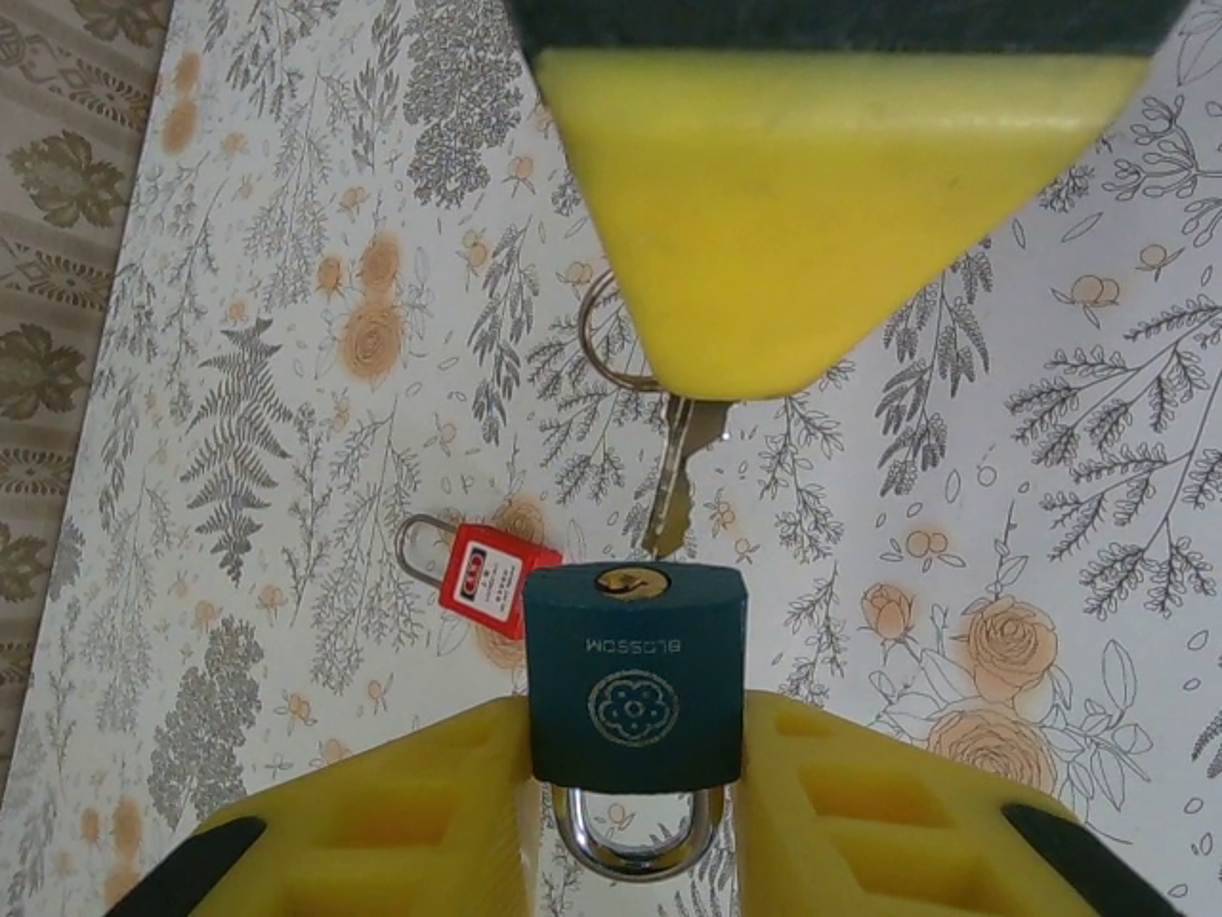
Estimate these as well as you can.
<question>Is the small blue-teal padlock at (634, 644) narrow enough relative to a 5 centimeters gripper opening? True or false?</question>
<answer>True.</answer>
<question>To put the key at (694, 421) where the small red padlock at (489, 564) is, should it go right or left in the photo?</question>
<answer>Left.</answer>
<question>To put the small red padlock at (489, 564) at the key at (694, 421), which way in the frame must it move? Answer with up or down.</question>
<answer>Up.</answer>
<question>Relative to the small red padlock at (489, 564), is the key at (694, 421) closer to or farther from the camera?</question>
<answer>Closer.</answer>
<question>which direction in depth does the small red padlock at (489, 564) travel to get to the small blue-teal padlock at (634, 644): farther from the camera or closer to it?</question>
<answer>Closer.</answer>
